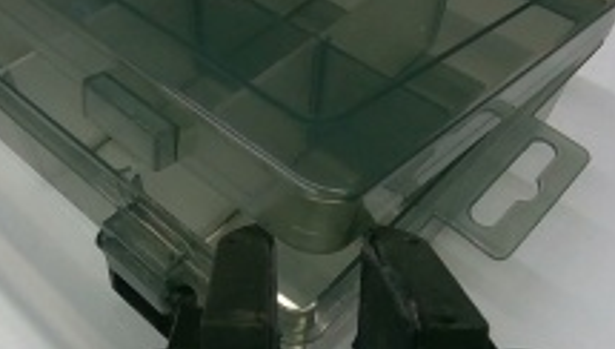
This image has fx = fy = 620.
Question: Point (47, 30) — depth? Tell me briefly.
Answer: 141 millimeters, roughly.

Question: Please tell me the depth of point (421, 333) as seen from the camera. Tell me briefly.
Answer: 72 millimeters.

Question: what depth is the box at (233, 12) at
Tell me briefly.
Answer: 179 millimeters from the camera.

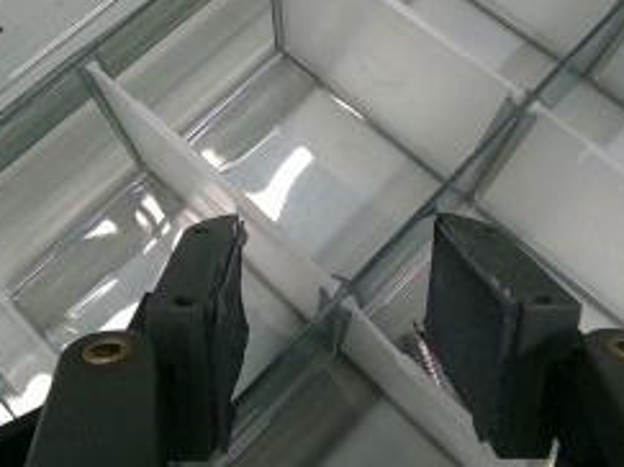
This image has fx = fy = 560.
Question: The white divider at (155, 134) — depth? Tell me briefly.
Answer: 105 millimeters, roughly.

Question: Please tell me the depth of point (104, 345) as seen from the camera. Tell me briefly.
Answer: 70 millimeters.

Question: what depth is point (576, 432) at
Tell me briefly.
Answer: 67 millimeters from the camera.

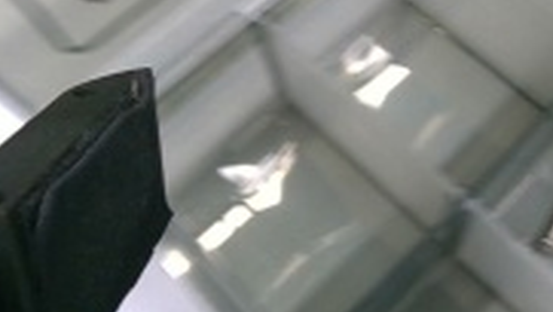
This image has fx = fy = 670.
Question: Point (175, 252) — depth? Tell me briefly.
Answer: 183 millimeters, roughly.

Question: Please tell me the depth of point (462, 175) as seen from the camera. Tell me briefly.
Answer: 175 millimeters.

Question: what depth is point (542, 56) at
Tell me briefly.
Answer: 160 millimeters from the camera.

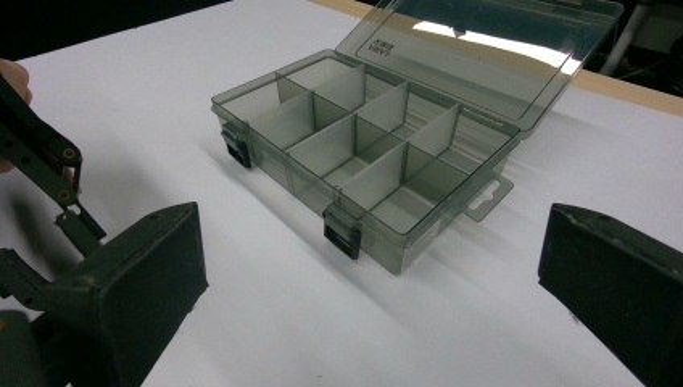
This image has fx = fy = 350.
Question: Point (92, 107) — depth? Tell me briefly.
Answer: 355 millimeters, roughly.

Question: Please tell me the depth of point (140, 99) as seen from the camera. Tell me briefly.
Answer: 362 millimeters.

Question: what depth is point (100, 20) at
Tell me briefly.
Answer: 677 millimeters from the camera.

